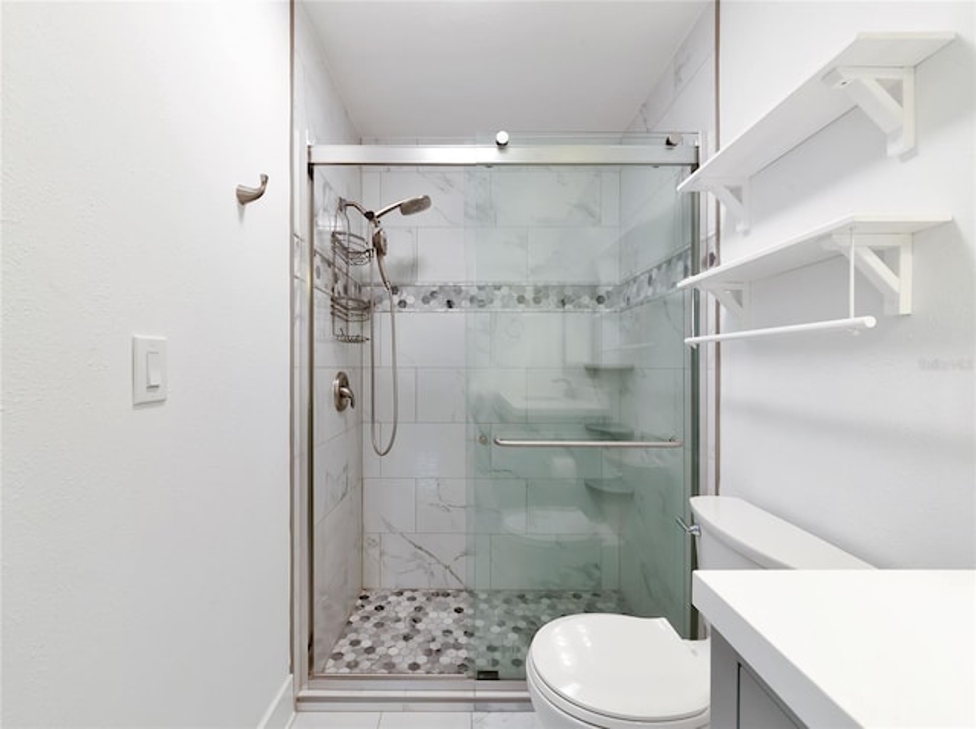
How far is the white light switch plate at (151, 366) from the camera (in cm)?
84.8
